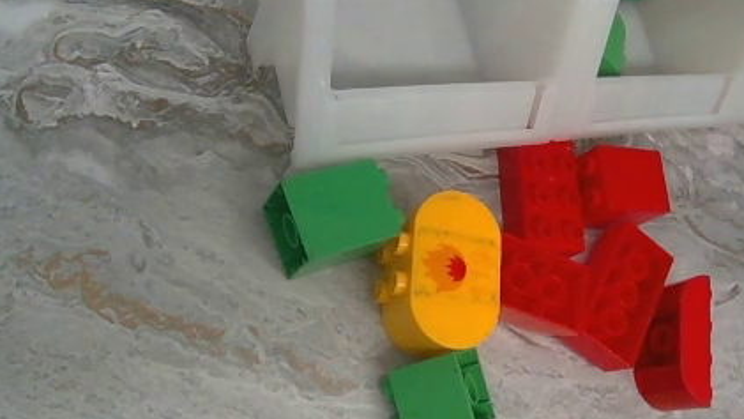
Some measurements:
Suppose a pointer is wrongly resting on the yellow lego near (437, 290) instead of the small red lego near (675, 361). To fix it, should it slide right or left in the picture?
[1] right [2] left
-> 1
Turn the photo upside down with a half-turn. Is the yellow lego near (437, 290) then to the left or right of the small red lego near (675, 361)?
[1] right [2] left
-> 1
